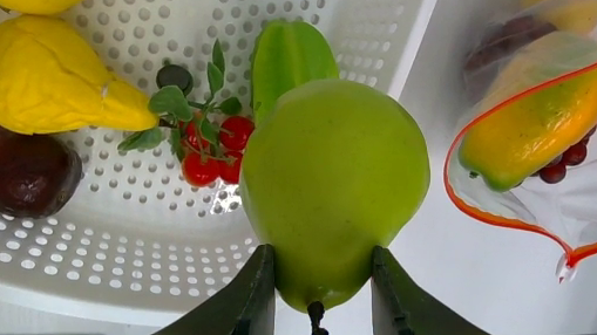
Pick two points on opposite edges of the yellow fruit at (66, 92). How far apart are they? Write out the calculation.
Real size ≈ 5.8 cm
Edge pixels: (66, 24), (66, 130)
Size in pixels = 130 − 24 = 106 px
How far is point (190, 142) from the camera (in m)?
0.299
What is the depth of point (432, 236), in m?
0.432
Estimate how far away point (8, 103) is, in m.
0.228
